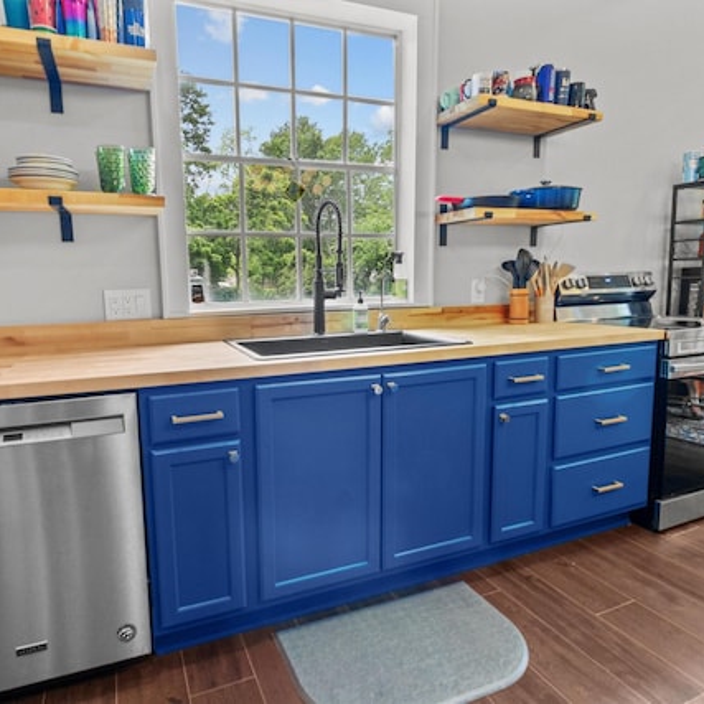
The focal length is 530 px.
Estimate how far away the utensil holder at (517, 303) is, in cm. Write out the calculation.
Edge pixels: (519, 288), (518, 323)
Actual size ≈ 17.9 cm
Size in the image = sqrt((519 - 518)^2 + (323 - 288)^2) = 35 px
Depth = focal length * actual size / size in the image = 530 * 17.9 / 35 = 271.1 cm
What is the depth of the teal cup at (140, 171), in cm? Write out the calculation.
Edge pixels: (141, 147), (142, 194)
Actual size ≈ 15.7 cm
Size in the image = sqrt((142 - 141)^2 + (194 - 147)^2) = 47 px
Depth = focal length * actual size / size in the image = 530 * 15.7 / 47 = 177.0 cm
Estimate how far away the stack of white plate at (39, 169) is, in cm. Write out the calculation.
Edge pixels: (8, 168), (78, 174)
Actual size ≈ 22.5 cm
Size in the image = sqrt((78 - 8)^2 + (174 - 168)^2) = 70 px
Depth = focal length * actual size / size in the image = 530 * 22.5 / 70 = 170.4 cm
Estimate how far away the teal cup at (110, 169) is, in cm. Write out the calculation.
Edge pixels: (110, 145), (110, 193)
Actual size ≈ 15.8 cm
Size in the image = 193 - 145 = 48 px
Depth = focal length * actual size / size in the image = 530 * 15.8 / 48 = 174.5 cm
